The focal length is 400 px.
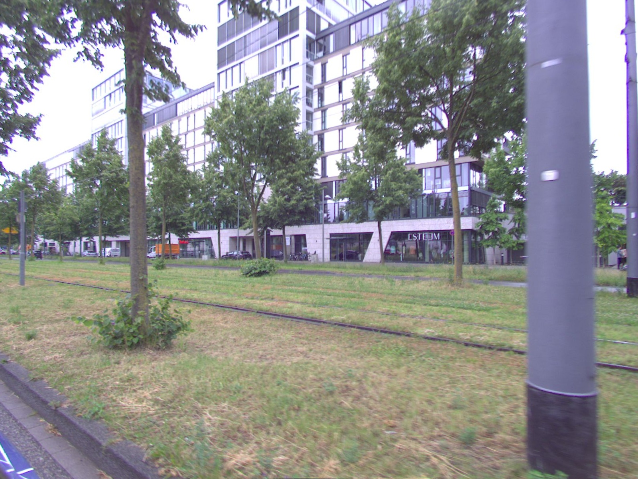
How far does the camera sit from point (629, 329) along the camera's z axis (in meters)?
7.20

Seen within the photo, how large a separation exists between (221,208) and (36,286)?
23.4 metres

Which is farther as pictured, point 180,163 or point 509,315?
point 180,163

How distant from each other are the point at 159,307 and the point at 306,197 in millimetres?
25725

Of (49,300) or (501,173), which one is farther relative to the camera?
(501,173)

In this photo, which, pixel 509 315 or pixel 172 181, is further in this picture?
pixel 172 181

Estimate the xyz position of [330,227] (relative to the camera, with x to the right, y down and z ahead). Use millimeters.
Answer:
(1380, -1480, 49277)

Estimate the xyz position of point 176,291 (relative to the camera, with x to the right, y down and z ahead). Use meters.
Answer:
(-5.05, 1.78, 13.97)

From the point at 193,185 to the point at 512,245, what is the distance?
2820 centimetres

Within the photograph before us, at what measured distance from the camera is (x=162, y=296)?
1231cm

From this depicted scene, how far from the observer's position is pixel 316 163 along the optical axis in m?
19.7

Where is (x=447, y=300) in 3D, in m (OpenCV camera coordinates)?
(3.59, 1.65, 11.20)

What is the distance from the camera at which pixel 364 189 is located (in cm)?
2762

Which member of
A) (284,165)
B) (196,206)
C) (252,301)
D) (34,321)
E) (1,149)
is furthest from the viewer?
(196,206)

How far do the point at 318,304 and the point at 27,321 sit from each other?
6.24 m

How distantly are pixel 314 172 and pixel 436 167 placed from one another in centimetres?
2372

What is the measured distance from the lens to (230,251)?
62.1m

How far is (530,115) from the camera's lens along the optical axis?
2.25 m

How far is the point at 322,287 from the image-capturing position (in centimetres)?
1549

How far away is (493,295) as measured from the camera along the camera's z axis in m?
12.6

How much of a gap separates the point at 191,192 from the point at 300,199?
926 cm

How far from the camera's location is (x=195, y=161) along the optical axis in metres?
68.5

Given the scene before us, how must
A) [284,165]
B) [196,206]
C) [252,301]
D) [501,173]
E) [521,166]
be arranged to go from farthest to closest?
[196,206] > [501,173] > [521,166] > [284,165] > [252,301]
